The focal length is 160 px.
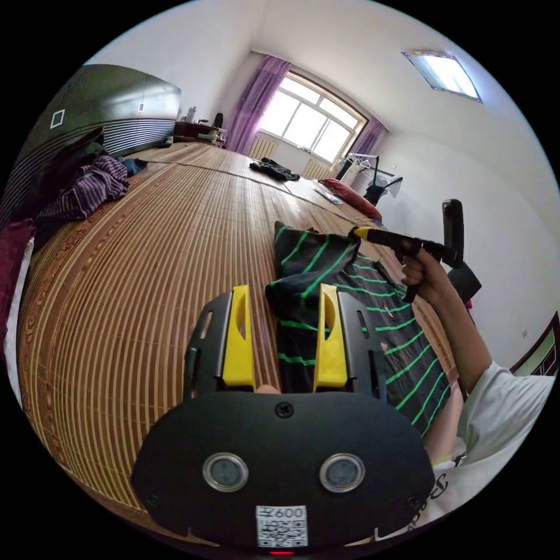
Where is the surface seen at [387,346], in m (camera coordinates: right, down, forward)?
(0.308, 0.178, 0.417)

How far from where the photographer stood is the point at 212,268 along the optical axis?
0.354m

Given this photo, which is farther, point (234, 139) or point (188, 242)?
point (234, 139)

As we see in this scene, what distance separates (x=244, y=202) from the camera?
2.131ft

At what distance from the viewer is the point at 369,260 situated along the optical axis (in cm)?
82.9

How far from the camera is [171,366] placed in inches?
7.68

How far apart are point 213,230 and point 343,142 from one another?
6.053m

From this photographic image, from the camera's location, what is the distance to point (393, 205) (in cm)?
349.3

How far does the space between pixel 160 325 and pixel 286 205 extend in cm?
82.1

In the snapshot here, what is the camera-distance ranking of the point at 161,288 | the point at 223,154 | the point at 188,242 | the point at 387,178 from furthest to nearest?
the point at 387,178
the point at 223,154
the point at 188,242
the point at 161,288

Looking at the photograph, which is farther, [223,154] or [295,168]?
[295,168]

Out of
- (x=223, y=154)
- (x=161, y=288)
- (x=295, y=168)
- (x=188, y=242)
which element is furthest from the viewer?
(x=295, y=168)

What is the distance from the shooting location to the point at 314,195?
1331 millimetres

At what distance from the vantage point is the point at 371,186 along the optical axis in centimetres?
304.7

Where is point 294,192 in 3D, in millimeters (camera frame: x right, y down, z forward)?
(81, -685, 1105)

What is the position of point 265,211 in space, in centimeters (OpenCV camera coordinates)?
(-7.6, -32.4, 67.5)

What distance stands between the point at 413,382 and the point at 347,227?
1018 millimetres

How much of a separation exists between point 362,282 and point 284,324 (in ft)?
1.359

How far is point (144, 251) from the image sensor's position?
0.291 metres

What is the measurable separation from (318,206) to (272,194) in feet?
1.402

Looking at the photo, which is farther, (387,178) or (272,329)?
(387,178)

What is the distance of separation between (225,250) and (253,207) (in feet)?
1.114

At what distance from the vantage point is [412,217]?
3.043 metres
